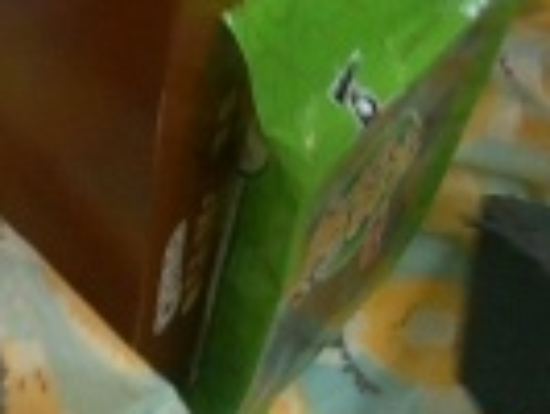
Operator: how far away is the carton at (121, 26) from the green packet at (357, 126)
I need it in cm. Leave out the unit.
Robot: 5.7
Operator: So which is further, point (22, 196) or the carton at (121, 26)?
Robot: point (22, 196)
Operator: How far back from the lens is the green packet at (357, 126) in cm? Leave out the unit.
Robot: 18.0
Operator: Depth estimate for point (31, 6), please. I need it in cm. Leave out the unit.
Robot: 14.7
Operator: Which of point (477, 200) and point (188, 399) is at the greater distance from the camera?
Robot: point (477, 200)
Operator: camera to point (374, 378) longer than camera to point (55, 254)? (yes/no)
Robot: Yes.
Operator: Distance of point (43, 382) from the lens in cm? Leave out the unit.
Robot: 17.5
